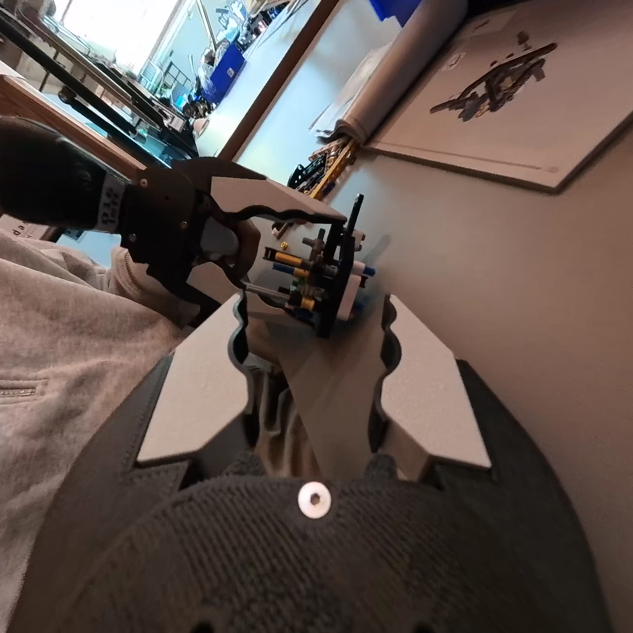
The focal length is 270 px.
Comparing the spot at pixel column 213, row 81 and the assembly seen at column 328, row 274, the smaller distance from the camera belongs to the assembly seen at column 328, row 274.
The spot at pixel column 373, row 383 is at a depth of 16 cm.
Seen from the camera, the grey sleeve seen at column 68, row 308 lies further off than the spot at pixel column 463, row 187 by about 6 cm.
In this photo, of the spot at pixel column 245, row 45 and the spot at pixel column 389, row 4, the more distant one is the spot at pixel column 245, row 45.
